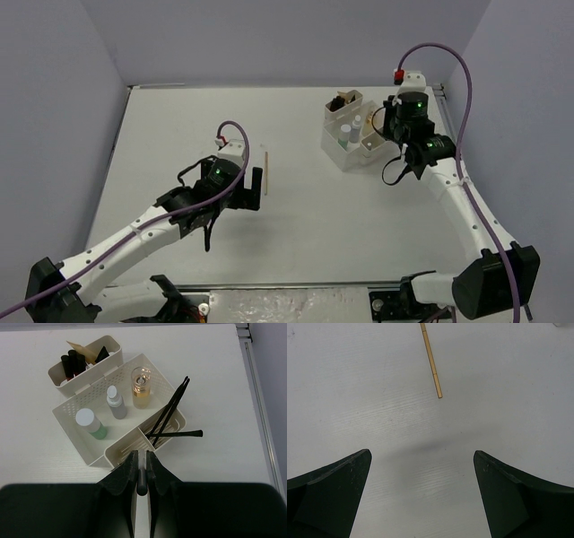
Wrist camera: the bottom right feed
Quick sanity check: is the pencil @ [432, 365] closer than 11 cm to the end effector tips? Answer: No.
